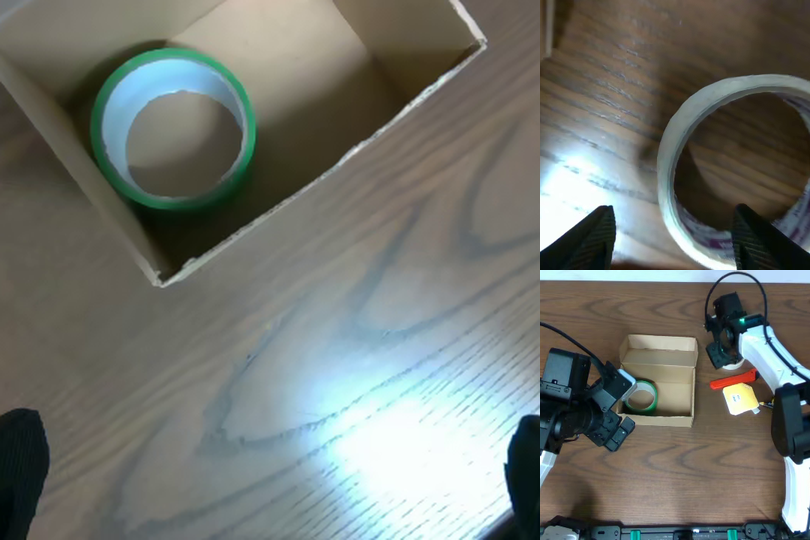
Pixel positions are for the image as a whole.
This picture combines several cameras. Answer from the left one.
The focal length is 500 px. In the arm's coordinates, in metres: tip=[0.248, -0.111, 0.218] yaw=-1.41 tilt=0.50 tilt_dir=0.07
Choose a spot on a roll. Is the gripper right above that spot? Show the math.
Roll: at (175, 129)
Going straight down, the gripper lands at: (253, 328)
Offset right in the picture ≈ -0.051 m
Offset up in the picture ≈ 0.128 m
Picture right, in the arm's axes = (cos(yaw), sin(yaw)) = (cos(-1.41), sin(-1.41)) = (0.160, -0.987)
Picture up, in the arm's axes = (-sin(yaw), cos(yaw)) = (0.987, 0.160)
Move = offset right · picture right + offset up · picture up = -0.051 · (0.160, -0.987) + 0.128 · (0.987, 0.160) = (0.118, 0.071) m
Goal = tip + move = (0.248, -0.111) + (0.118, 0.071) = (0.366, -0.040) m
Distance to move = √(0.118² + 0.071²) = 0.138 m
Lined up (within 0.02 m)? 0.138 ≥ 0.02, so no
